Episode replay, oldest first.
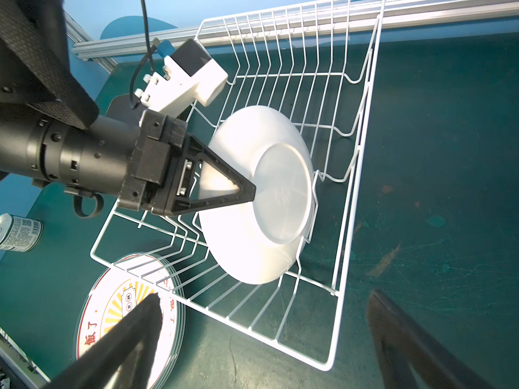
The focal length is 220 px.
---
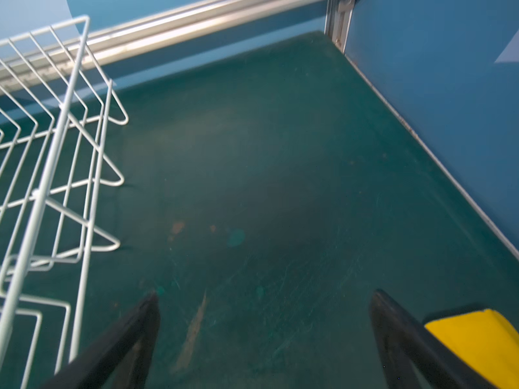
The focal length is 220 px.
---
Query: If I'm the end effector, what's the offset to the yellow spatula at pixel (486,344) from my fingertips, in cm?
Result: Right 16.5 centimetres, down 8.5 centimetres, forward 2.7 centimetres.
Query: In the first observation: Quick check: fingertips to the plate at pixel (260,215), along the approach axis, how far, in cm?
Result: 12.8 centimetres.
